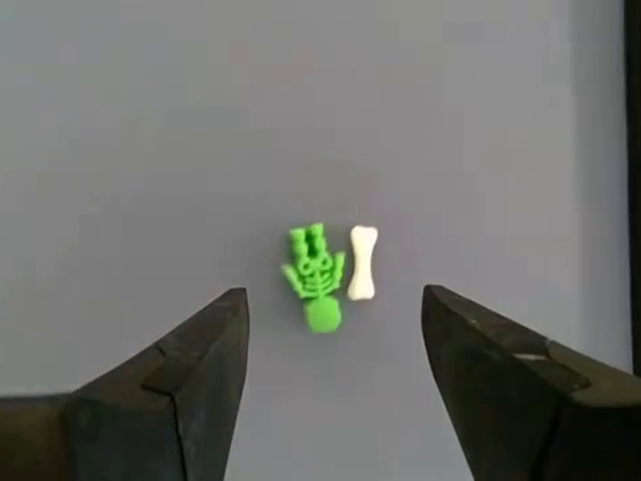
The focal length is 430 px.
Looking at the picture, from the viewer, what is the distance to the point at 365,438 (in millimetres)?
160

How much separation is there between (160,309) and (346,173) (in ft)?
0.251

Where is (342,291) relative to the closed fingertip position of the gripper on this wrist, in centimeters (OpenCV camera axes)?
(0.5, 0.0, 4.4)

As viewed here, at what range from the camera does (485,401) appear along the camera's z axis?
7.9 cm

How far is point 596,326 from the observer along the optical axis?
7.48 inches

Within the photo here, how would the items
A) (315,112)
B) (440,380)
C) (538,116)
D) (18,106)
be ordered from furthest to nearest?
(538,116) > (315,112) > (18,106) > (440,380)

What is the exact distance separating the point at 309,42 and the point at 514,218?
10.2 centimetres

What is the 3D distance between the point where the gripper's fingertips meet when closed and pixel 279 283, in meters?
0.040

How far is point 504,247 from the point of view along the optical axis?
17.3 cm

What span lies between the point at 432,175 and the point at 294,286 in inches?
2.55

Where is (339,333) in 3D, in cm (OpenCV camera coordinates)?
(0.7, 3.3, 15.4)

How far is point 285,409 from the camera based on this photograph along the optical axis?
0.490 ft

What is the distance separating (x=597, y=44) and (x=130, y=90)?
7.07 inches

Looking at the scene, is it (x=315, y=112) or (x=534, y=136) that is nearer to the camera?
(x=315, y=112)

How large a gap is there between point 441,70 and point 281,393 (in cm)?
12.8

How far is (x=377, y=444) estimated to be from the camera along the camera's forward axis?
161 mm

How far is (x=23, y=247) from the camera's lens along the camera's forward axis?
121 millimetres

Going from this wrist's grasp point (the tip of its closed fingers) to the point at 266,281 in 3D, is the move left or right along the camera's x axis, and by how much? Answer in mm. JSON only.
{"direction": "left", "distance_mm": 21}

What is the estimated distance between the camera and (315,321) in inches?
5.79

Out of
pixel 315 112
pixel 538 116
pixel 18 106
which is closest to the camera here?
pixel 18 106

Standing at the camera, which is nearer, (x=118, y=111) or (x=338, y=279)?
(x=118, y=111)

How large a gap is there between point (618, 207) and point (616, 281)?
0.031 m

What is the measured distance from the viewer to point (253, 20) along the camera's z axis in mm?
137

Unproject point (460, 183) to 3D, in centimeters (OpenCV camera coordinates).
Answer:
(5.2, -2.1, 16.5)

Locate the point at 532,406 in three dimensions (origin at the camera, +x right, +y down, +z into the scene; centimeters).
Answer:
(3.1, 2.5, 6.6)

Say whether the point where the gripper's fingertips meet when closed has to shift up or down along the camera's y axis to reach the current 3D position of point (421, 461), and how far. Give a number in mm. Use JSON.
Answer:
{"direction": "down", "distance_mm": 66}
